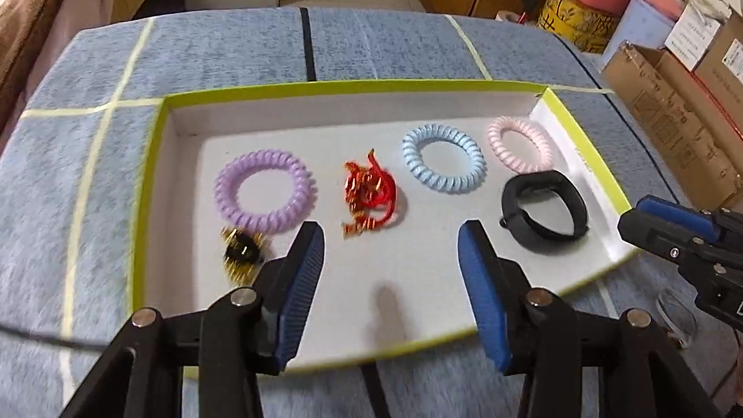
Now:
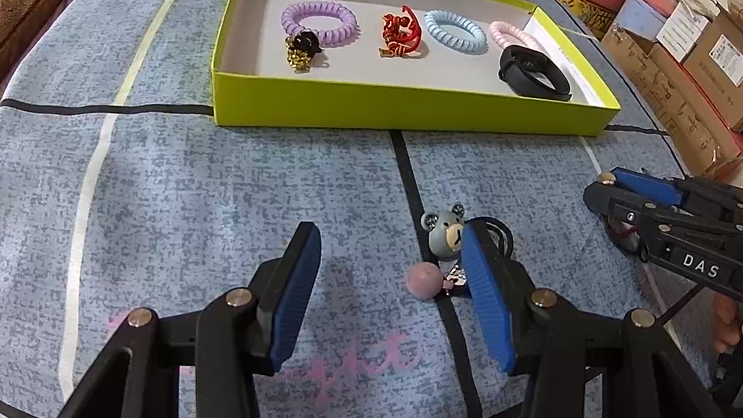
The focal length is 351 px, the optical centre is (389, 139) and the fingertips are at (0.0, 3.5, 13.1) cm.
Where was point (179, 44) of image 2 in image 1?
[106, 244]
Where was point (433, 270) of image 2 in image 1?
out of view
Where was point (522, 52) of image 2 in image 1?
[529, 181]
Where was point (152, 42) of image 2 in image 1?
[80, 240]
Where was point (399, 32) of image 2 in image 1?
[367, 193]
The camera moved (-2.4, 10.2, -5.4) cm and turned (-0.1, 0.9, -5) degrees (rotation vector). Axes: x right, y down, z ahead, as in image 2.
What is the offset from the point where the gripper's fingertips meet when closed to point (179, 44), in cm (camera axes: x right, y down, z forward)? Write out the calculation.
In image 1: (106, 244)
Lens distortion: too large to triangulate
Depth by eye ≈ 18.7 cm
Right of the camera ≈ -13.2 cm
Down from the camera ≈ -6.0 cm
Offset = (right, down, depth) − fingertips = (-13.2, -6.0, 18.7) − (0.0, 3.5, 13.1) = (-13.2, -9.5, 5.6) cm
Between the fingers? no
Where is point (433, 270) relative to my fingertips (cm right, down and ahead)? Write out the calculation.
In image 1: out of view, so can't triangulate
Depth by eye ≈ 13.1 cm
Right of the camera ≈ 1.8 cm
Down from the camera ≈ 5.2 cm
Offset = (right, down, depth) − fingertips = (1.8, 5.2, 13.1) − (0.0, 3.5, 13.1) = (1.8, 1.7, 0.0) cm
Between the fingers? maybe
